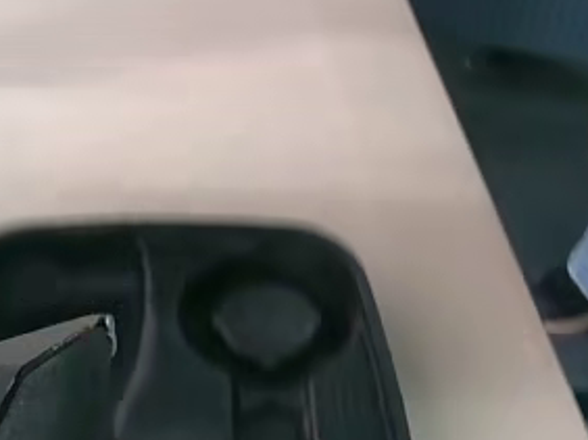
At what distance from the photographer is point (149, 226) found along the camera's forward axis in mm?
287

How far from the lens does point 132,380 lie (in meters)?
0.245

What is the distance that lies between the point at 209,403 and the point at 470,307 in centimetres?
11.2

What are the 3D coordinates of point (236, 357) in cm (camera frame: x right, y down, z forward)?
(-1.8, 4.4, 25.9)

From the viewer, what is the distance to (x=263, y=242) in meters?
0.286

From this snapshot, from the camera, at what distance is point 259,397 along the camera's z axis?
24.8 cm

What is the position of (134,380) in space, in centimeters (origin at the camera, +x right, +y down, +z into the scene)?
(-4.8, 4.8, 24.4)

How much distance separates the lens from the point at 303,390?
24.8 cm

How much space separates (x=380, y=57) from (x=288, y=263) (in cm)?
17.7

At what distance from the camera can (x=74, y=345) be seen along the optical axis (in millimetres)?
87

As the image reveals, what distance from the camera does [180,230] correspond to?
0.286 meters

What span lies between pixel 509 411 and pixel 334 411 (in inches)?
2.67

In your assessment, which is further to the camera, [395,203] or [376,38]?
[376,38]

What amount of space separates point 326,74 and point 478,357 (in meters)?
0.180

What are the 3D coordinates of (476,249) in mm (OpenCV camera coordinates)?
(73, 12, 326)

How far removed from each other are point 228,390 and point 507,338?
10.9cm

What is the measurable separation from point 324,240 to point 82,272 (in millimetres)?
84

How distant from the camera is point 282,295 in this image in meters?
0.279

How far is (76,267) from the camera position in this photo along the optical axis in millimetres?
286
